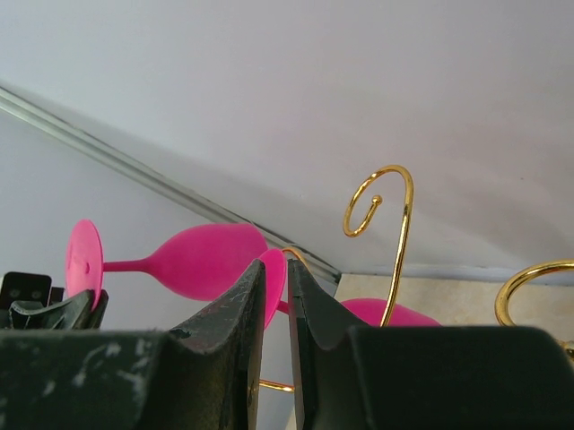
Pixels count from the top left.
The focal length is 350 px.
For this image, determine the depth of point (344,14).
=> ~0.227 meters
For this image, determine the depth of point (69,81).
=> ~0.479 meters
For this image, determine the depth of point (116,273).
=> ~0.655 meters
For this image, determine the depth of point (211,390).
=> ~0.050 meters
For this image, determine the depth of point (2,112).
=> ~0.604 meters
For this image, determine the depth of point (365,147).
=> ~0.354 meters
